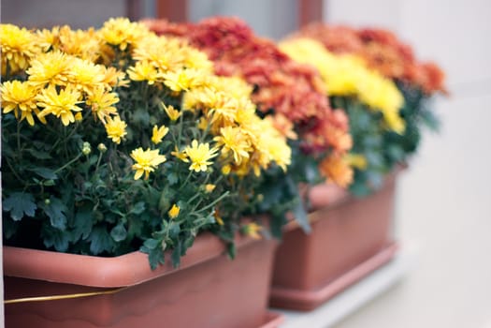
The brown plastic planter box located at (333, 246) vs the planter rim located at (106, 266), which is nearer the lens?
(A) the planter rim (B) the brown plastic planter box
A
Camera distance of the potted plant located at (369, 183)?
(A) 0.96 m (B) 1.85 m
B
Give me the direct distance from the potted plant located at (369, 183) to the planter rim located at (106, 266).
(A) 0.64 m (B) 0.34 m (C) 1.20 m
A
